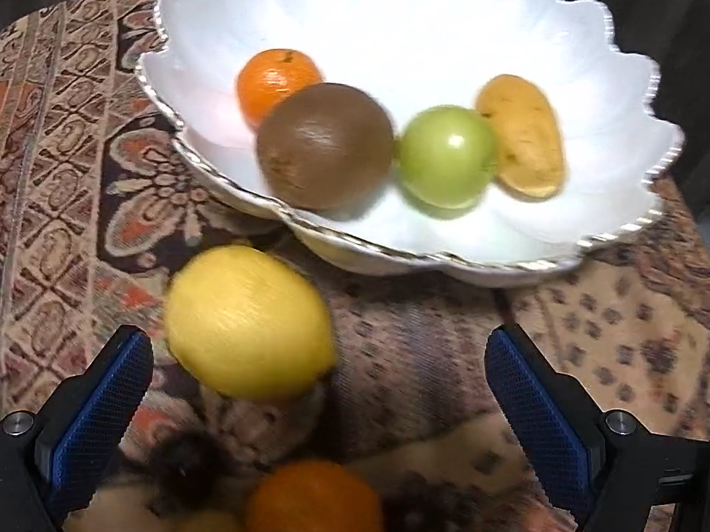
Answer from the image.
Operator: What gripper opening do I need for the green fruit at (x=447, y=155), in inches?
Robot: 1.8
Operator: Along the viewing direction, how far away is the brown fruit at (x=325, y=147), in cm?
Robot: 17.8
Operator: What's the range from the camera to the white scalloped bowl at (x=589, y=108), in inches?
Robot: 9.1
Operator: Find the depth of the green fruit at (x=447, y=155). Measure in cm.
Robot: 18.8
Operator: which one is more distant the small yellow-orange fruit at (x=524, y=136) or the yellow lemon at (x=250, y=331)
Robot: small yellow-orange fruit
